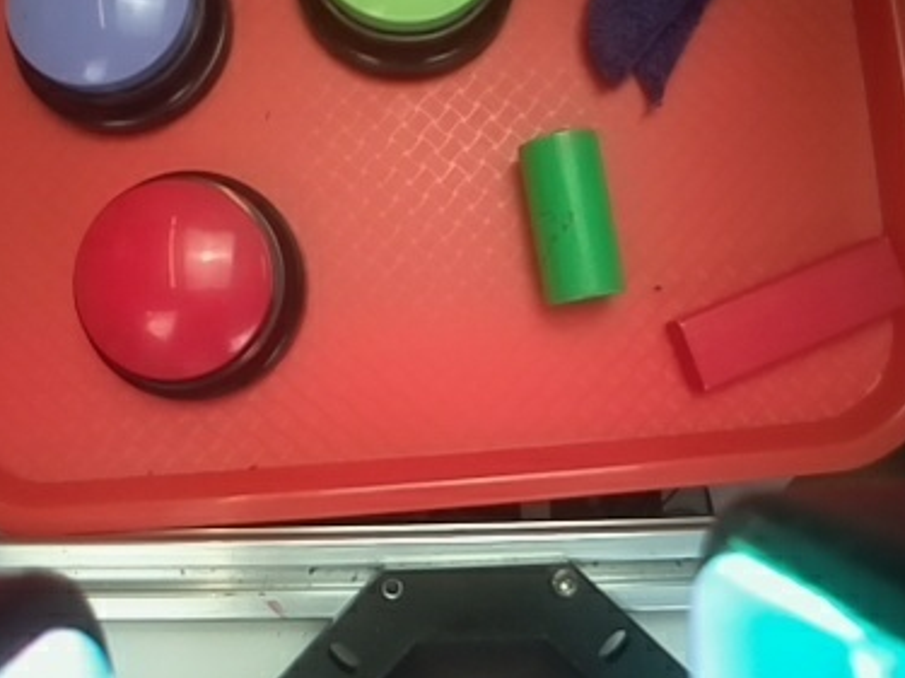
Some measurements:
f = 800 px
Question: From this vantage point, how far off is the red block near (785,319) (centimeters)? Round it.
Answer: The camera is 30 cm from the red block near (785,319).

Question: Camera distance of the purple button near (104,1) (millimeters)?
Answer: It's about 280 mm away.

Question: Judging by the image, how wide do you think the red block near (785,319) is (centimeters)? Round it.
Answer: It measures about 3 cm.

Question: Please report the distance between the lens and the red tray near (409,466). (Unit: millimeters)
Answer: The red tray near (409,466) sits about 302 mm away.

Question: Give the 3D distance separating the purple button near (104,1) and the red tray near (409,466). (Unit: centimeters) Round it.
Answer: They're about 20 cm apart.

